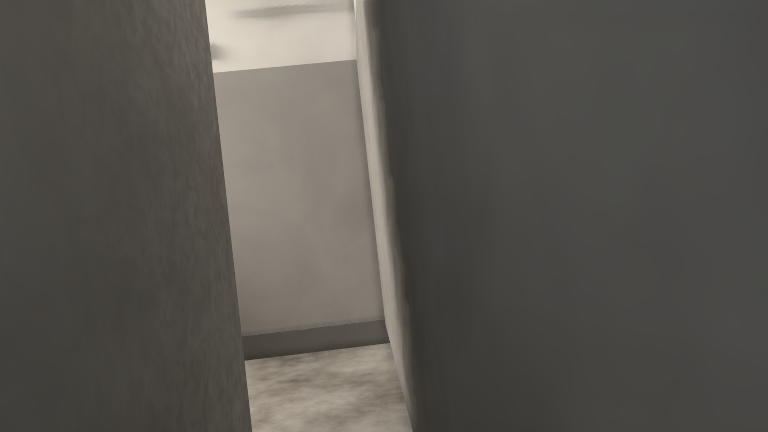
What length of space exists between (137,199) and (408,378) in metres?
0.645

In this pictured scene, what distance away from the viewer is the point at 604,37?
0.125 metres

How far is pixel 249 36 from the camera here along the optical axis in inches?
84.48

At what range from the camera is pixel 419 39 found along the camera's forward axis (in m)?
0.413

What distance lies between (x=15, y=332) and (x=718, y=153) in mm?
446

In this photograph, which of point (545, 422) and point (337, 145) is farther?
point (337, 145)

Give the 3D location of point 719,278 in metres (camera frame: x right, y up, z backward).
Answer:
(0.062, -0.012, -0.094)

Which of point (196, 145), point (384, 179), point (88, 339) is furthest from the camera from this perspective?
point (384, 179)

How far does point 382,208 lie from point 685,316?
122.4cm

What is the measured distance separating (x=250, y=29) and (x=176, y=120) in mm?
1536

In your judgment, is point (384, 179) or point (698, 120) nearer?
point (698, 120)

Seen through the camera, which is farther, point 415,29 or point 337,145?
point 337,145

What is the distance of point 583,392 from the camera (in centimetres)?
16.1

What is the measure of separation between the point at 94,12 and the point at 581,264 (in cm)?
59.3

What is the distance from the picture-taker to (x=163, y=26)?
0.762 meters

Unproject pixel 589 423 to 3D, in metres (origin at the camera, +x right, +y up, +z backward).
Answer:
(0.065, -0.065, -0.159)

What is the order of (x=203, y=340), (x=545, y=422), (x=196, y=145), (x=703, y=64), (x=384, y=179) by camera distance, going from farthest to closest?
(x=384, y=179) → (x=196, y=145) → (x=203, y=340) → (x=545, y=422) → (x=703, y=64)

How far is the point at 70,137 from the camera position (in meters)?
0.475

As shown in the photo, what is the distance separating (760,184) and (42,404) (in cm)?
47.7

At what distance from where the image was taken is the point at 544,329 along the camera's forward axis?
191 mm

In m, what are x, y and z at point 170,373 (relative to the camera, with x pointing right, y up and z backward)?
(-0.273, -0.201, -0.647)

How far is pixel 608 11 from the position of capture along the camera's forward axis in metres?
0.122

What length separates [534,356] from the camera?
8.14 inches
